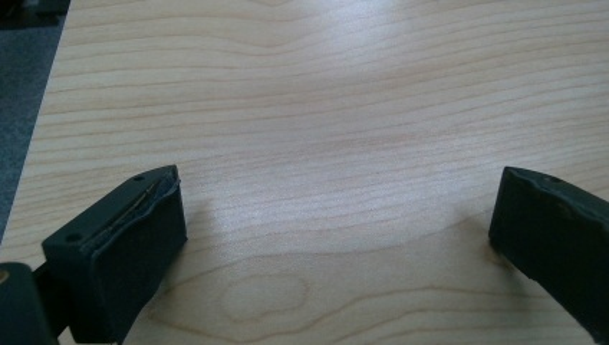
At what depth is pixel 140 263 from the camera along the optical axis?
67mm

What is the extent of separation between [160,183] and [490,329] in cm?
9.6

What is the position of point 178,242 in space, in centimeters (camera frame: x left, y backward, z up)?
(3.5, -8.6, -1.9)

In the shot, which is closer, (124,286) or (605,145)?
(124,286)

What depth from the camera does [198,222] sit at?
96mm

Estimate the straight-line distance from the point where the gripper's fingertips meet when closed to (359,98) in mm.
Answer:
32

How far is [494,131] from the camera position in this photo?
111 millimetres

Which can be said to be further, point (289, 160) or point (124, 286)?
point (289, 160)

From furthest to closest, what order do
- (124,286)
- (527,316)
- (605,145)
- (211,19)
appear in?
(211,19), (605,145), (527,316), (124,286)

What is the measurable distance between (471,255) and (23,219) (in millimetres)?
138

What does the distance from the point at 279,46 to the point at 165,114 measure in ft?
0.17

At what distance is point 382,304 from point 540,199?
0.05 m

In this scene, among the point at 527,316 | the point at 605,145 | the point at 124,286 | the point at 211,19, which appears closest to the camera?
the point at 124,286

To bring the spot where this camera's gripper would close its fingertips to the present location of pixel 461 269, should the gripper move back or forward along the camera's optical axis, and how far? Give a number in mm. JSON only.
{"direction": "back", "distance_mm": 20}

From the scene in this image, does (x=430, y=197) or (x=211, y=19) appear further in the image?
(x=211, y=19)

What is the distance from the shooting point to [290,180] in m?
0.10

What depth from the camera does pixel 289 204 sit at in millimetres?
99

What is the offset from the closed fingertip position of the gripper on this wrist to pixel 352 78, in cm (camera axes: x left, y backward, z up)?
(-0.9, -0.8, 3.8)

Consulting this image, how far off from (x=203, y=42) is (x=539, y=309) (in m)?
0.15

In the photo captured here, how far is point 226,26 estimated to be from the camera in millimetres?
131

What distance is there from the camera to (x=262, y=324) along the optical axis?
8.5 cm

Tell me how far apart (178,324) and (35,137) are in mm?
84

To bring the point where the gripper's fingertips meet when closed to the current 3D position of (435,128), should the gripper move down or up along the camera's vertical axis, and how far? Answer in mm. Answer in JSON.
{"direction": "up", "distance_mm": 18}

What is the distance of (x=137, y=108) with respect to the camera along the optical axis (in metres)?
0.11

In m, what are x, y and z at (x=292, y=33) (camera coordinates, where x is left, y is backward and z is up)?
(0.005, -0.129, 0.058)

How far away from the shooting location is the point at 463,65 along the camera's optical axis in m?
0.12

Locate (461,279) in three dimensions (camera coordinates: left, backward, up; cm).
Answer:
(-4.6, -9.0, -3.1)
